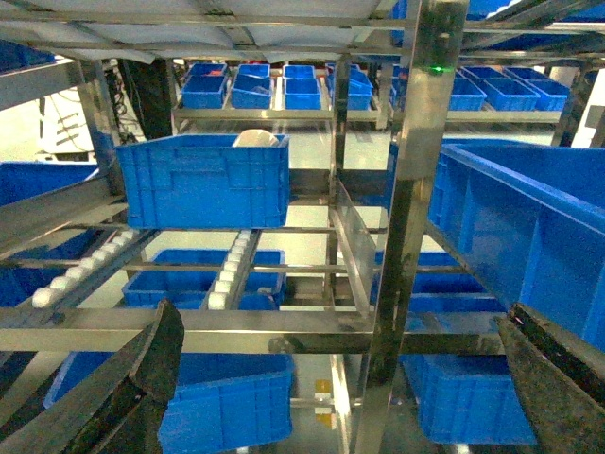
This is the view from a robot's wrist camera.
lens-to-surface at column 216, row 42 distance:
679 mm.
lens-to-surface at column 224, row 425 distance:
717 mm.
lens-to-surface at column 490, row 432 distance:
748 mm.
